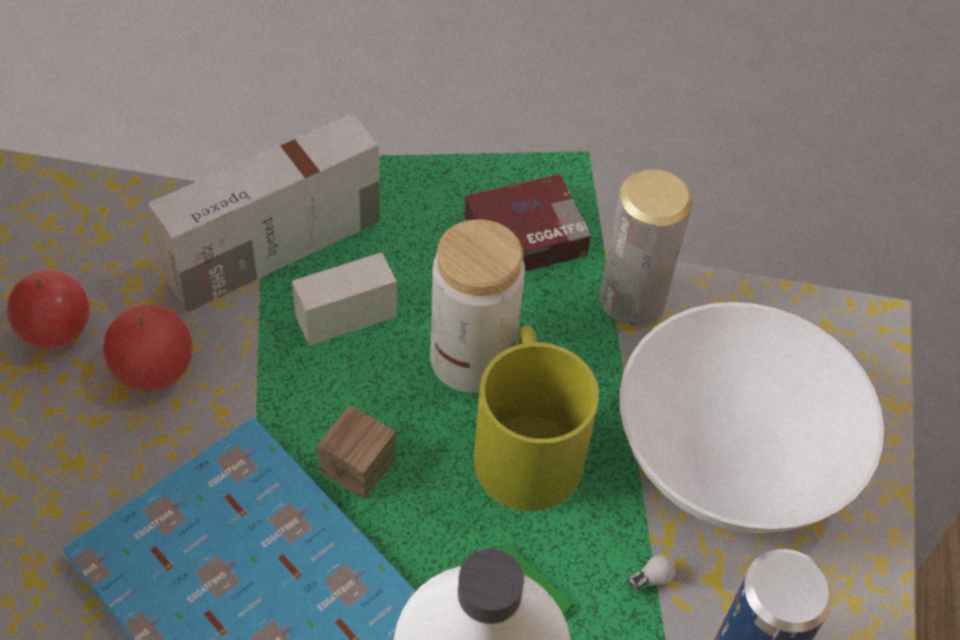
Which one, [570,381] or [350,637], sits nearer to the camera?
[350,637]

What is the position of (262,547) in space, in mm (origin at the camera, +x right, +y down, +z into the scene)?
(-150, 157, 935)

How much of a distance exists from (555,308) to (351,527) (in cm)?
25.5

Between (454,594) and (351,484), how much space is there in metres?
0.348

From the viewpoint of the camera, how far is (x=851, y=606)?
37.33 inches

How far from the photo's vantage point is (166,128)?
7.125 feet

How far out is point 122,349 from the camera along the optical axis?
980 mm

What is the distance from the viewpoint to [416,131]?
2.194 metres

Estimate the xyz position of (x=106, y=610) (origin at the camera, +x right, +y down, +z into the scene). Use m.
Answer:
(-0.253, 0.197, 0.921)

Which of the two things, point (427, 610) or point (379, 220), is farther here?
point (379, 220)

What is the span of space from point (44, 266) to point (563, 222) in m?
0.418

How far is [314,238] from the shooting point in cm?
109.2

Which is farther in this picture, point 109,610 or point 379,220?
point 379,220

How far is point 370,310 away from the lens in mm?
1051

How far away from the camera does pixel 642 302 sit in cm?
104.8

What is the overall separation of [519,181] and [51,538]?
1.571 ft

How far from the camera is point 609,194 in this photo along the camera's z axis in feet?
7.005
